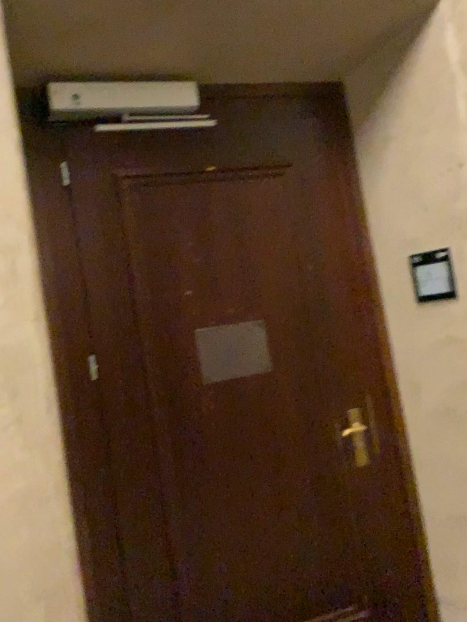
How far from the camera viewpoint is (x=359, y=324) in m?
3.15

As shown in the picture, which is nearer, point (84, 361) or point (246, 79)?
point (84, 361)

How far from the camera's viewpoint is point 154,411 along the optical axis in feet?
9.06

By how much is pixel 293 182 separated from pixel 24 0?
1.34 meters

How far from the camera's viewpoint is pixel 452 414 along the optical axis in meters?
2.95

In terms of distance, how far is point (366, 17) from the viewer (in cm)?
273

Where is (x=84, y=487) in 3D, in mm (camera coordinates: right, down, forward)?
(-552, 653, 2670)

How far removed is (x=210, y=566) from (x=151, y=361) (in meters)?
0.83

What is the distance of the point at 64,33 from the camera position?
7.88 ft

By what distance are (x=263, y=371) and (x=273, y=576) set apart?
82cm

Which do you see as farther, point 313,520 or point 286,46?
point 313,520

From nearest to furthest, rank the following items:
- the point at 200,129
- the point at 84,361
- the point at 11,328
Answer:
the point at 11,328, the point at 84,361, the point at 200,129

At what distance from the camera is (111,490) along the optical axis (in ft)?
8.86

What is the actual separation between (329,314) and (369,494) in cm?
79

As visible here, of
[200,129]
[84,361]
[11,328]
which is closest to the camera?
[11,328]

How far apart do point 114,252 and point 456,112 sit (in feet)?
4.69

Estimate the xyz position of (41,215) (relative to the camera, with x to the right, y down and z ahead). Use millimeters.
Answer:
(-727, -361, 2673)

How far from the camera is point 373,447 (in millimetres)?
3129

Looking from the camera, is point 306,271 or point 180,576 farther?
point 306,271

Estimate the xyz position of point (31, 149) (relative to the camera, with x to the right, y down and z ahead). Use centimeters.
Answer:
(-77, -62, 269)

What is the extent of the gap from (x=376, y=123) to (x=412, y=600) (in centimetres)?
208

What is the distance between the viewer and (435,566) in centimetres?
313

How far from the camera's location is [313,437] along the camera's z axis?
3011 millimetres
